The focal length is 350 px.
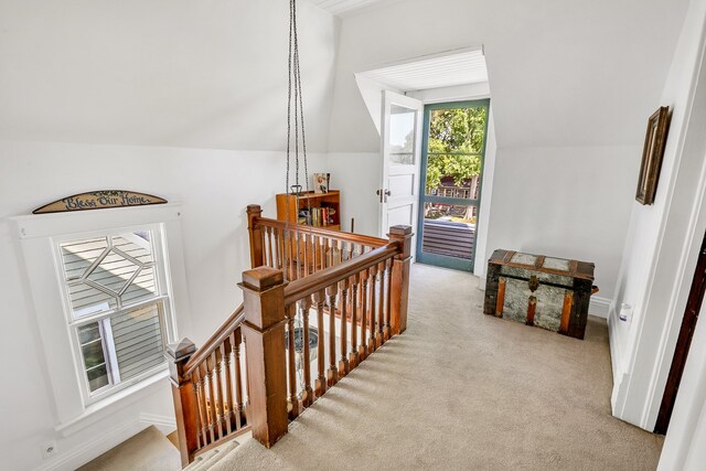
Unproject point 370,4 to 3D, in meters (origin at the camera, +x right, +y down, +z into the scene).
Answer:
(0.13, -1.80, 2.71)

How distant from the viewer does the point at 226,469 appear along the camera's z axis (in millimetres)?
1478

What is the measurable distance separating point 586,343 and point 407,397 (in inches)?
58.5

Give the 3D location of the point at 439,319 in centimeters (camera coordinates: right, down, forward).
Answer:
(72, 69, 287)

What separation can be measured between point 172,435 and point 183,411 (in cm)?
153

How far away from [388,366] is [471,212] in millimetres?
2577

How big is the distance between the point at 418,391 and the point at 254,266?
2.31 metres

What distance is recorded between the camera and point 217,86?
2.73m

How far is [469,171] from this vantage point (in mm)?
4039

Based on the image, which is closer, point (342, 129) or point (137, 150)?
point (137, 150)

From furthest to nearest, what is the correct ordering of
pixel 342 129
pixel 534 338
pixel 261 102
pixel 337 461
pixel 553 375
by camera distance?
pixel 342 129 > pixel 261 102 > pixel 534 338 > pixel 553 375 > pixel 337 461

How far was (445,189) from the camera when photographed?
425 cm

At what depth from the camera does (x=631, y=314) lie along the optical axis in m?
1.93

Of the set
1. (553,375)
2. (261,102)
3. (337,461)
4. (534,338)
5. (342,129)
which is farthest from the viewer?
(342,129)

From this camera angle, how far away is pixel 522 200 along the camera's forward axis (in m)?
3.21

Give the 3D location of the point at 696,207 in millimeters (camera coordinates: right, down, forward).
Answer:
(1429, -115, 1440)

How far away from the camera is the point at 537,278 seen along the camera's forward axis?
103 inches

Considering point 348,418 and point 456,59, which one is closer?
point 348,418

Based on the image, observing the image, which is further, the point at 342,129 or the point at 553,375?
the point at 342,129

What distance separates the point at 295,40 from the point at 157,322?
2.71 m

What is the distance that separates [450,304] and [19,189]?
332 cm

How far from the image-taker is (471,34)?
8.28 feet

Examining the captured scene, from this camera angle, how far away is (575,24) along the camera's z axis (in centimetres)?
219
